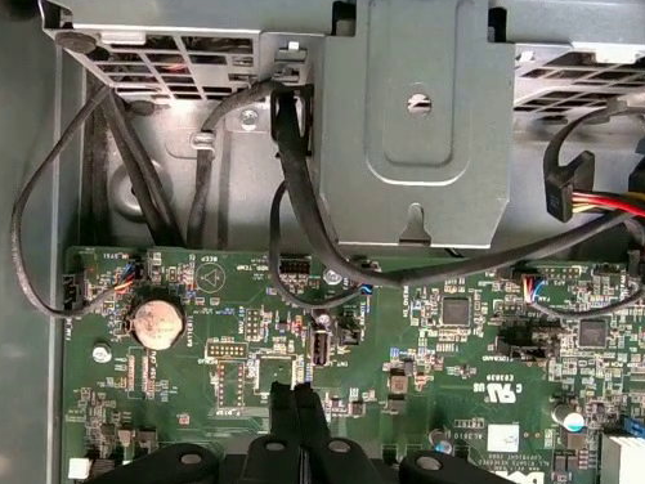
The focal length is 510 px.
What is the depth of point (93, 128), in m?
0.22
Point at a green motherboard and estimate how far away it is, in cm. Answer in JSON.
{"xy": [448, 367], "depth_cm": 21.4}
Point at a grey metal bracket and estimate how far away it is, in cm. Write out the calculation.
Pixel: (415, 97)
Edges: (322, 77), (513, 82)
Span in pixels = sqrt((513 - 322)**2 + (82 - 77)**2) = 191 px
Actual span ~ 4.9 cm
Depth = focal length * actual span / span in pixels = 510 * 4.9 / 191 = 13.1 cm
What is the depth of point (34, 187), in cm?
18.3
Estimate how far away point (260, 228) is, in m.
0.23
